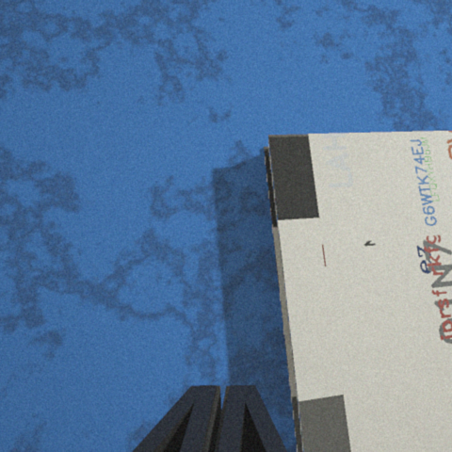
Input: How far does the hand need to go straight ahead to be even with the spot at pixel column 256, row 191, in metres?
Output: Around 0.11 metres to go.
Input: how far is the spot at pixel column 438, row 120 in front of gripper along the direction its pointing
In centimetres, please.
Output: 15 centimetres ahead.
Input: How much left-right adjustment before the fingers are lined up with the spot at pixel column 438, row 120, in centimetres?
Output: 9 centimetres to the right or so.
